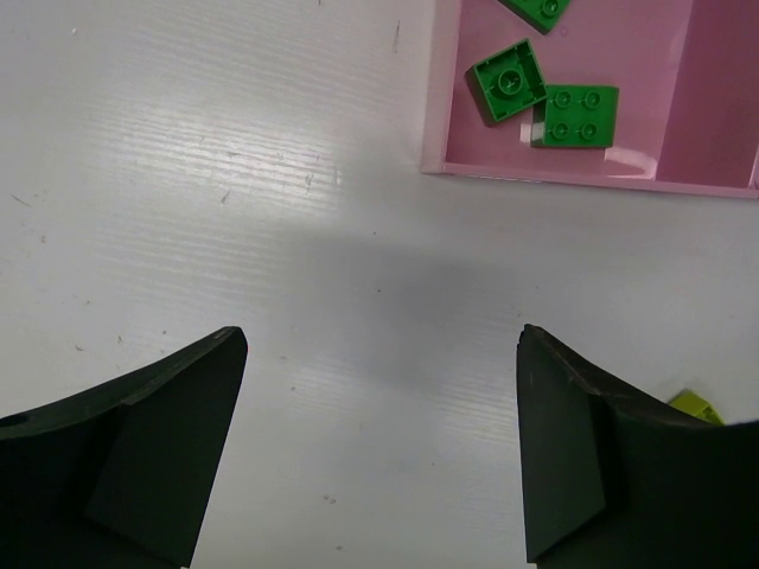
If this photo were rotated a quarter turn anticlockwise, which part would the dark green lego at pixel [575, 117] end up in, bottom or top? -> top
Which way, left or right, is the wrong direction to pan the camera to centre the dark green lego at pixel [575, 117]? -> left
